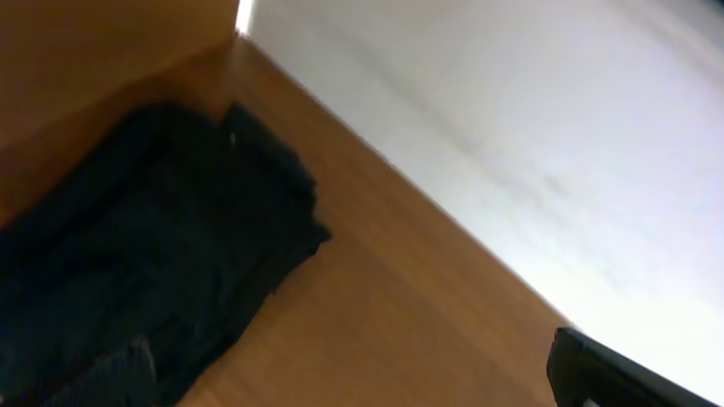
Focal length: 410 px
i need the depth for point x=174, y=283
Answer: 39.6 centimetres
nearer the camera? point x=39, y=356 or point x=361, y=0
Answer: Point x=39, y=356
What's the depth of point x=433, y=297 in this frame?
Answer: 58.4 centimetres
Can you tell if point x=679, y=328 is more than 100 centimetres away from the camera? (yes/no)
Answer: No
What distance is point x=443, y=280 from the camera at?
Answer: 60.4 centimetres
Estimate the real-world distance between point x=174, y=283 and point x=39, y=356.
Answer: 11.7 centimetres
